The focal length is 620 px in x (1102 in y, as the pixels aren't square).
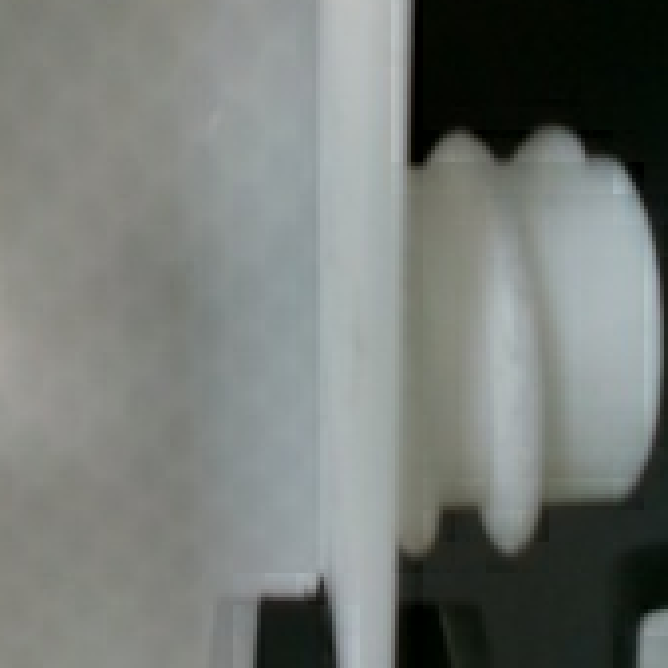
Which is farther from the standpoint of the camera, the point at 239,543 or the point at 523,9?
the point at 239,543

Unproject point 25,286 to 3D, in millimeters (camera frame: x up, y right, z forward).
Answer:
(4, -52, 102)

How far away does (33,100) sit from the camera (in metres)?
0.097

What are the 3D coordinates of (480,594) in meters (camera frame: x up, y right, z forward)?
(-0.026, 0.026, 0.112)

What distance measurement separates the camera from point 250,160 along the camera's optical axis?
0.333 feet

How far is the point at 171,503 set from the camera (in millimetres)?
112

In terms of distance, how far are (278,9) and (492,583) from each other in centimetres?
6.6

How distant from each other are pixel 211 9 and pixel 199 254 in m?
0.023

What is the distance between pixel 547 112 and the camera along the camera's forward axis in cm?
9.4

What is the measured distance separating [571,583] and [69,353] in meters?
0.090

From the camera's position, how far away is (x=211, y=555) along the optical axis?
0.376 feet

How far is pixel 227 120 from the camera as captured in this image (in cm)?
10.0

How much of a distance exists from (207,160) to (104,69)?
1.8cm

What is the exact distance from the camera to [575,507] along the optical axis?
109mm

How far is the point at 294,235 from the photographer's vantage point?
104 millimetres
